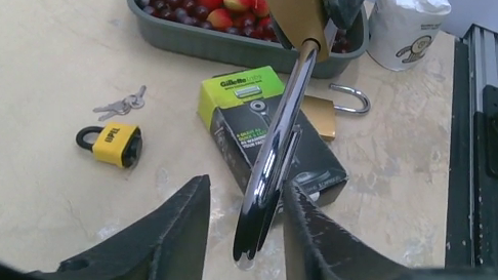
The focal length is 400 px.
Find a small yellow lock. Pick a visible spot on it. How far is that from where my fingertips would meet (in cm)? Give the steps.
Where the fingertips would meet: pixel (245, 189), depth: about 14.8 cm
Small yellow lock: pixel (114, 144), depth: about 42.1 cm
Ahead = object depth - fingertip depth = 42.1 - 14.8 = 27.3 cm
Right of the fingertips: about -15.4 cm
Down from the fingertips: about -0.2 cm
Distance = sqrt(ahead^2 + right^2 + down^2) = sqrt(27.3^2 + (-15.4)^2 + (-0.2)^2) = 31.3 cm
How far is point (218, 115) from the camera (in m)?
0.45
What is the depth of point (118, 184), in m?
0.42
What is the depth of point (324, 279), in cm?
6.6
